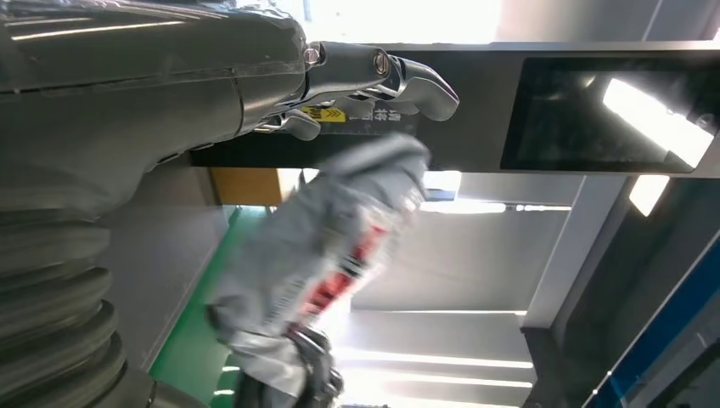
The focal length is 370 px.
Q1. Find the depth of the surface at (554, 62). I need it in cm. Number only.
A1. 40.0

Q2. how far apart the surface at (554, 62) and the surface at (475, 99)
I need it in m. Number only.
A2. 0.091

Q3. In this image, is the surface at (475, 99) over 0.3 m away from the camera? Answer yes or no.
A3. yes

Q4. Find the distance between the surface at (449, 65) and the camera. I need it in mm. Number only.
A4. 404

